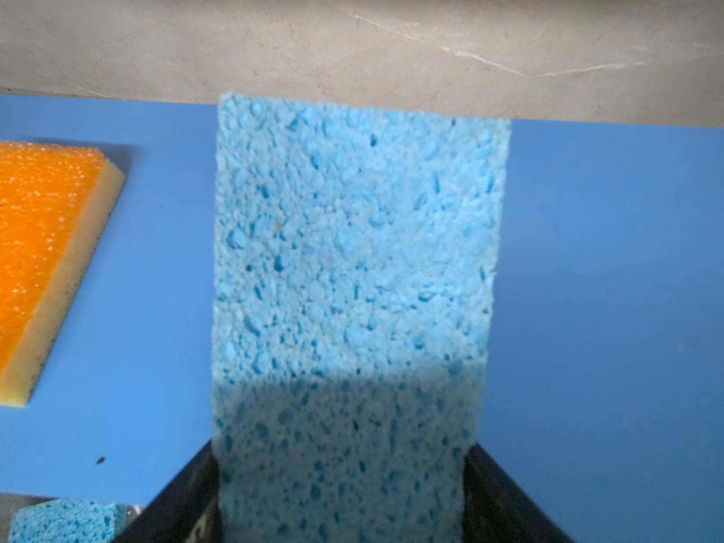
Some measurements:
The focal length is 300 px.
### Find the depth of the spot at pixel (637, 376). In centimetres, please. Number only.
14.1

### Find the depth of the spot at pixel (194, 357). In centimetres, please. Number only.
13.4

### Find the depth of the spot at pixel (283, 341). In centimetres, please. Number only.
7.6

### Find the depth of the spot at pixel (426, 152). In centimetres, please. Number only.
7.6

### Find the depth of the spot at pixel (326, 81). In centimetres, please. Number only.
36.5

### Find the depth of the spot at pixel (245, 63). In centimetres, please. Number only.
35.3

